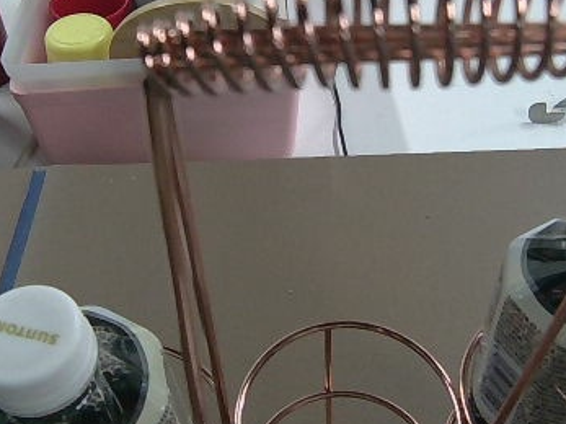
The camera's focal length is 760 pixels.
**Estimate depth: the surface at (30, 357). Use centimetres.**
The surface at (30, 357) sits about 20 cm away.

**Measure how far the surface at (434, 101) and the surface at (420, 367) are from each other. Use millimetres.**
It's about 380 mm.

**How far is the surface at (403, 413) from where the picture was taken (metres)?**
Approximately 0.36 m.

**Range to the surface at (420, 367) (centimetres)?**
It's 43 cm away.

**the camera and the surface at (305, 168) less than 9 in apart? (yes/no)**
no

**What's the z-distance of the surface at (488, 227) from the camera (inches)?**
The depth is 20 in.

